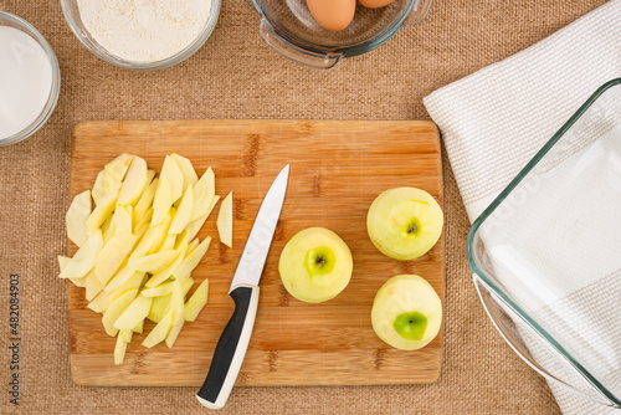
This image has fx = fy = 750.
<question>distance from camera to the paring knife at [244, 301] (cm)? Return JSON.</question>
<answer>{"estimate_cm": 65.0}</answer>
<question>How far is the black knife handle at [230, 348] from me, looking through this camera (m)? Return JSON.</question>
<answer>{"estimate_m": 0.645}</answer>
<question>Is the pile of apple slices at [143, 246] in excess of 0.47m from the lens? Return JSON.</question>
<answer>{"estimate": true}</answer>
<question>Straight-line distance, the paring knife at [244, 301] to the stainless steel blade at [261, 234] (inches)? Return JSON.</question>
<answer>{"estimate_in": 2.4}</answer>
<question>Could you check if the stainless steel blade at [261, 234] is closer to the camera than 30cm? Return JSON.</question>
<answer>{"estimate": false}</answer>
